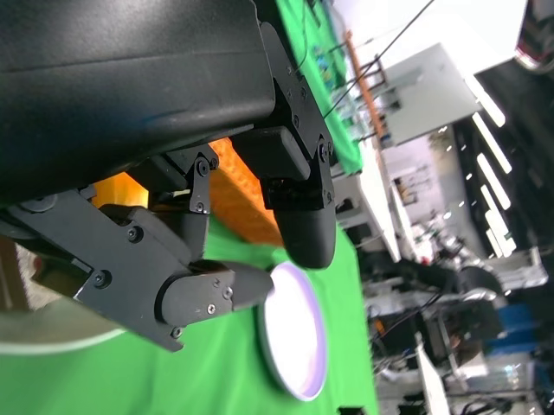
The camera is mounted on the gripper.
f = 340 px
Operator: Of the spot at column 504, row 58 and the plate seen at column 294, row 337, which has the smaller depth?
Robot: Looking at the spot at column 504, row 58 and the plate seen at column 294, row 337, the camera sits closer to the plate seen at column 294, row 337.
Operator: What is the depth value of the spot at column 360, row 92?
Robot: Relative to the camera, the spot at column 360, row 92 sits at a depth of 1.15m.
Operator: camera to the spot at column 218, row 124 distance pls
Robot: The z-distance from the camera to the spot at column 218, row 124 is 0.07m.
